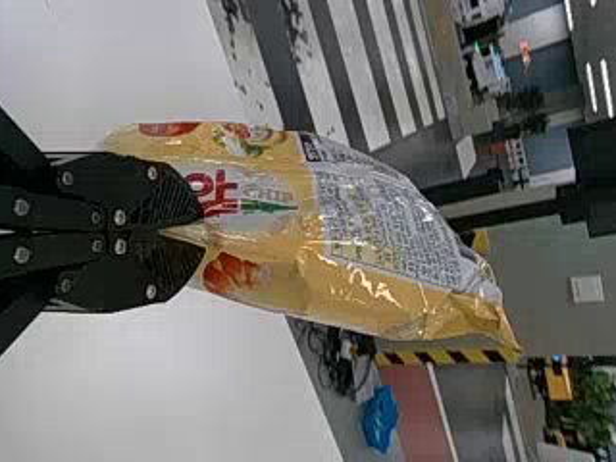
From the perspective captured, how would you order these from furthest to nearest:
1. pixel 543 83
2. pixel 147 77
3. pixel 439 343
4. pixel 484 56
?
pixel 543 83, pixel 484 56, pixel 439 343, pixel 147 77

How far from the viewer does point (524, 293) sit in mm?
1953

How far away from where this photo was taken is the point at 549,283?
1891mm

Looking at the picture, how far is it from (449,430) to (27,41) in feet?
13.189

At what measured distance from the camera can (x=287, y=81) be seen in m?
2.202

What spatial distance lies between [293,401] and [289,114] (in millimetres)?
1776

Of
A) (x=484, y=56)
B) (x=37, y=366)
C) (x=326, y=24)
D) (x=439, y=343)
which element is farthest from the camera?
(x=484, y=56)

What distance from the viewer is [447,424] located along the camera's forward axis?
11.568 ft

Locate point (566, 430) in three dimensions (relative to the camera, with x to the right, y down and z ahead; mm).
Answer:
(5736, 4425, 8870)

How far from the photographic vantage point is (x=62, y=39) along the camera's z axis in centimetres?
35.9

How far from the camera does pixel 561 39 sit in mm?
11651

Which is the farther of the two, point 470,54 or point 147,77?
point 470,54

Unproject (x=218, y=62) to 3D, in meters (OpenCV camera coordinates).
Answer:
(-0.111, -0.210, 0.527)

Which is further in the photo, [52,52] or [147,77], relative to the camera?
[147,77]

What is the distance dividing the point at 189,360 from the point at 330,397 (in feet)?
5.585

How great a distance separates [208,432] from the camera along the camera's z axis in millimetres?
466

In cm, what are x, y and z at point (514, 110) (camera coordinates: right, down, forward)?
(648.9, -377.9, 1266.5)

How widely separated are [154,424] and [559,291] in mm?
1974

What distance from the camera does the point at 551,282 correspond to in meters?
1.883

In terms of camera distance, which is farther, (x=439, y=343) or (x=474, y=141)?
(x=474, y=141)

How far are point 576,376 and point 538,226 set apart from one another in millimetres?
8641

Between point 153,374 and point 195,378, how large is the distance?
0.056 meters

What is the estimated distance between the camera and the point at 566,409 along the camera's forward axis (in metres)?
8.745
